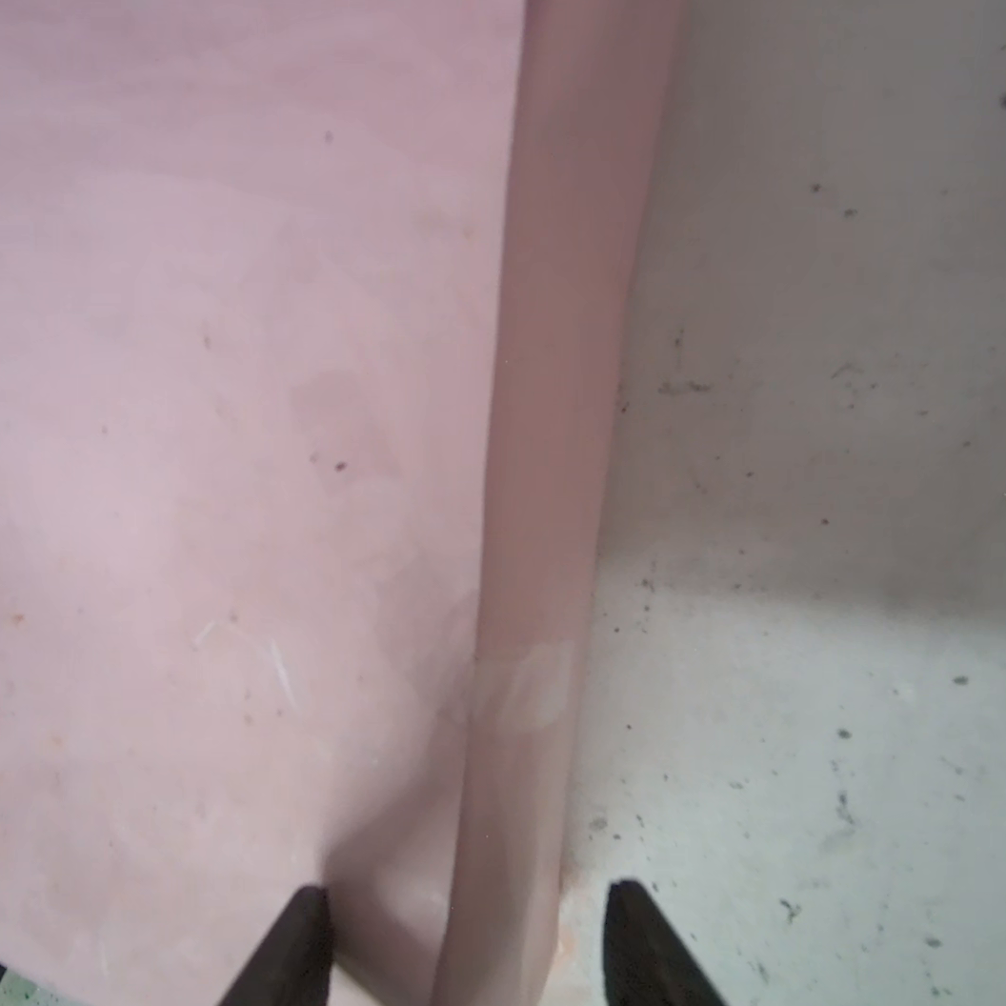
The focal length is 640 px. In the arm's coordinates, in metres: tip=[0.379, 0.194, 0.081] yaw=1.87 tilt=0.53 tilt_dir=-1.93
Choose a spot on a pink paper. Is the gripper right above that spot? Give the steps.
Pink paper: at (172, 307)
Where the gripper would land: (463, 920)
Error right in the image ≈ -0.039 m
Error up in the image ≈ 0.082 m
Image right, in the arm's axes = (cos(yaw), sin(yaw)) = (cos(1.87), sin(1.87)) = (-0.295, 0.956)
Image up, in the arm's axes = (-sin(yaw), cos(yaw)) = (-0.956, -0.295)
Move = error right × image right + error up × image up = -0.039 × (-0.295, 0.956) + 0.082 × (-0.956, -0.295) = (-0.067, -0.061) m
Goal = tip + move = (0.379, 0.194) + (-0.067, -0.061) = (0.312, 0.133) m
Length of the move = √((-0.067)² + (-0.061)²) = 0.091 m
Lined up (within 0.02 m)? 0.091 ≥ 0.02, so no
